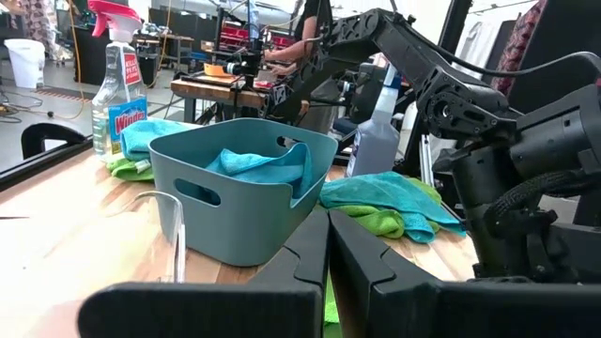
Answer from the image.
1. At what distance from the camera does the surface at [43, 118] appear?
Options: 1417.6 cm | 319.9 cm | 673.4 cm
319.9 cm
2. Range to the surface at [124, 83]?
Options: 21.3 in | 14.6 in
21.3 in
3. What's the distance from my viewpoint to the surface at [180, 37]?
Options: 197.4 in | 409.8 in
197.4 in
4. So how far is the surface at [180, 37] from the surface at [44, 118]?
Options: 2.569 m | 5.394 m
2.569 m
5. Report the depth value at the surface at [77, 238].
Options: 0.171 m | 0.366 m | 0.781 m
0.366 m
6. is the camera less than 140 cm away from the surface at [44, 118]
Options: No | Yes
No
